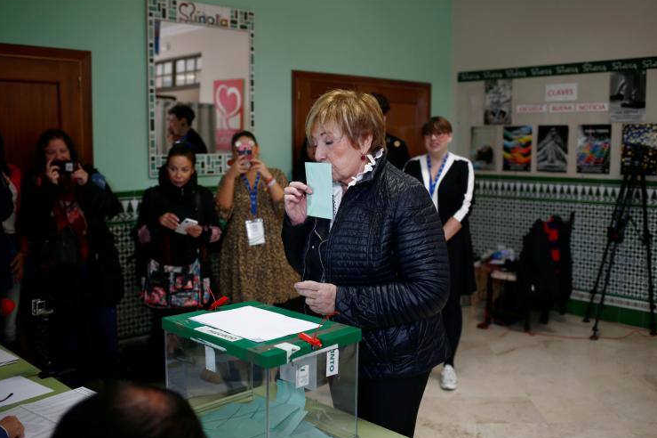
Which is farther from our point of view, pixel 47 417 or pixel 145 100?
pixel 145 100

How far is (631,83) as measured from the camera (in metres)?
5.67

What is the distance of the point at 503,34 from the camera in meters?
6.45

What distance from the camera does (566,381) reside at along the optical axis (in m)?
4.49

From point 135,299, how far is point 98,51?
5.53ft

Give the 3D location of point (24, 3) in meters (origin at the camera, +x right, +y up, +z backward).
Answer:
(-1.82, 1.29, -3.86)

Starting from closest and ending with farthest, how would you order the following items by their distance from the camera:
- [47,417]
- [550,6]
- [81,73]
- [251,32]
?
[47,417]
[81,73]
[251,32]
[550,6]

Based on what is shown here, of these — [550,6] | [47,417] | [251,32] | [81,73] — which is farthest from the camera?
[550,6]

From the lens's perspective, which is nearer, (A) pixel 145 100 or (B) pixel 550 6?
(A) pixel 145 100

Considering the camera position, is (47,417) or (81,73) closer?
(47,417)

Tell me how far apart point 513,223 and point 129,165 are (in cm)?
384

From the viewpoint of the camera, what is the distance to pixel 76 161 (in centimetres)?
375

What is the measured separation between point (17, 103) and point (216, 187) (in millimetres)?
1504

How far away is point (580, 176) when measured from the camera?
6048 mm

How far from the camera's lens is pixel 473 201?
14.4 ft

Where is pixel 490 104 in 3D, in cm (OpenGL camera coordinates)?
(164, 116, -661)

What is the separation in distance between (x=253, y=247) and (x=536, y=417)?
6.74 ft

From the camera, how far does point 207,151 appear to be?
4845 mm

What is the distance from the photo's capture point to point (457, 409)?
4.02 metres

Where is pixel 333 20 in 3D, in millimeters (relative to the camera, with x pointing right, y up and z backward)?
(46, 1733, -5675)

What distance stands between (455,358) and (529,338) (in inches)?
33.8

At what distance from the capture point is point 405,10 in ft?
20.7

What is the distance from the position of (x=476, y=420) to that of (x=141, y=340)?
2326mm
